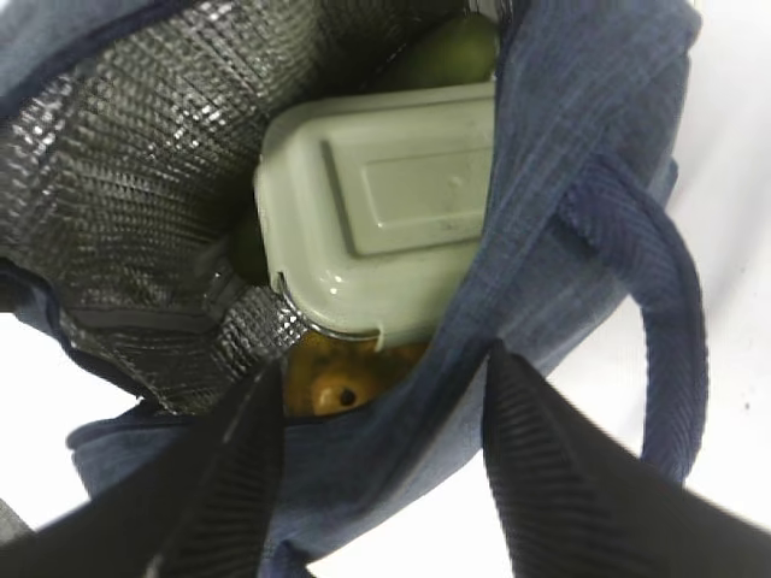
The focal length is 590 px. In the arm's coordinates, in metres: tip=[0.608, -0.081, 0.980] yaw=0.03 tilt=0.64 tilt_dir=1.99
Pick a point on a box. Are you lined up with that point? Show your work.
Box: at (386, 211)
Spot straight below the gripper: (477, 373)
Offset right in the picture ≈ -0.021 m
Offset up in the picture ≈ 0.061 m
Picture right, in the arm's axes = (cos(yaw), sin(yaw)) = (cos(0.03), sin(0.03)) = (1.000, 0.030)
Picture up, in the arm's axes = (-sin(yaw), cos(yaw)) = (-0.030, 1.000)
Move = offset right × picture right + offset up × picture up = -0.021 × (1.000, 0.030) + 0.061 × (-0.030, 1.000) = (-0.023, 0.060) m
Goal = tip + move = (0.608, -0.081) + (-0.023, 0.060) = (0.585, -0.021) m
Distance to move = √((-0.023)² + 0.060²) = 0.064 m
Lined up (within 0.02 m)? 0.064 ≥ 0.02, so no
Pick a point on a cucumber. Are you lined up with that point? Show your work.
Cucumber: at (446, 54)
Spot straight below the gripper: (477, 373)
Offset right in the picture ≈ -0.004 m
Offset up in the picture ≈ 0.142 m
Picture right, in the arm's axes = (cos(yaw), sin(yaw)) = (cos(0.03), sin(0.03)) = (1.000, 0.030)
Picture up, in the arm's axes = (-sin(yaw), cos(yaw)) = (-0.030, 1.000)
Move = offset right × picture right + offset up × picture up = -0.004 × (1.000, 0.030) + 0.142 × (-0.030, 1.000) = (-0.008, 0.142) m
Goal = tip + move = (0.608, -0.081) + (-0.008, 0.142) = (0.600, 0.061) m
Distance to move = √((-0.008)² + 0.142²) = 0.142 m
Lined up (within 0.02 m)? 0.142 ≥ 0.02, so no
